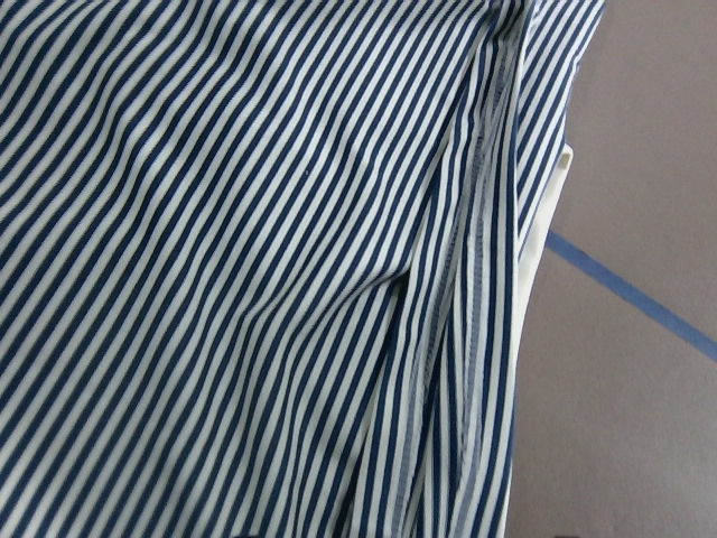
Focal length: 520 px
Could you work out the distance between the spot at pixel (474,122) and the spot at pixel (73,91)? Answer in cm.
About 17.3 centimetres
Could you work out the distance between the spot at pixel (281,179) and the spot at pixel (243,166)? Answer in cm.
About 1.6 centimetres
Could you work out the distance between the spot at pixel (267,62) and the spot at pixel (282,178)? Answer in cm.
About 5.4 centimetres
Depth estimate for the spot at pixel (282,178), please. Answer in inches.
About 8.5 inches
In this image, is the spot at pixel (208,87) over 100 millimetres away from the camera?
Yes
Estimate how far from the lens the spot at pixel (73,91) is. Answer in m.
About 0.199 metres
